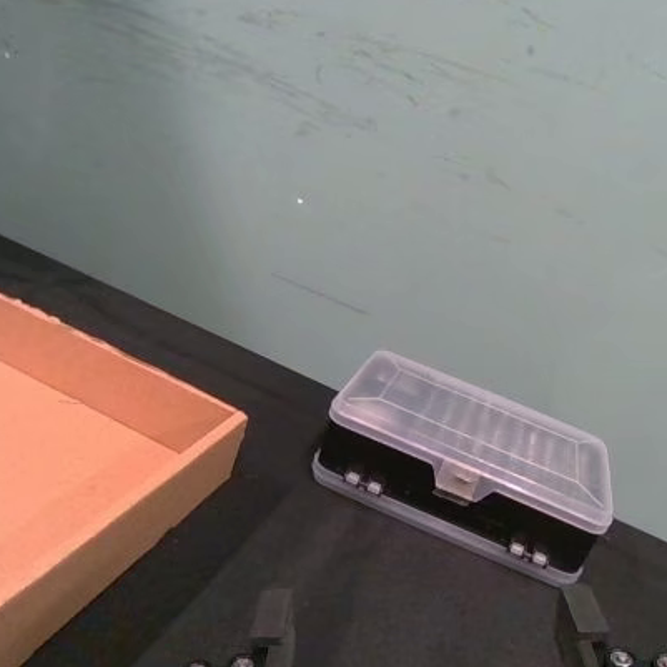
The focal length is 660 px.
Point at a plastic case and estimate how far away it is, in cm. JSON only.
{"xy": [461, 461], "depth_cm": 33.0}
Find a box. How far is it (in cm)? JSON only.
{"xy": [20, 456], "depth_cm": 30.1}
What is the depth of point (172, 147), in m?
0.726
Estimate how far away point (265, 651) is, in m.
0.140
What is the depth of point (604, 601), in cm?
34.4
